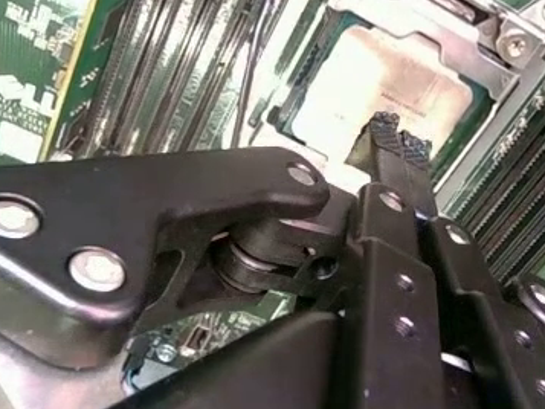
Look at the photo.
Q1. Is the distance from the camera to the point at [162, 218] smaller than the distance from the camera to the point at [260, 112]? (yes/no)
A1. Yes

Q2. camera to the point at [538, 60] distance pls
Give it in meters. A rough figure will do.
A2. The depth is 0.17 metres.

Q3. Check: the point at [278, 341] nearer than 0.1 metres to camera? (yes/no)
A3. Yes

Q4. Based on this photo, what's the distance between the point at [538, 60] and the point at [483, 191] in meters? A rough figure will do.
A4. The distance is about 0.05 metres.

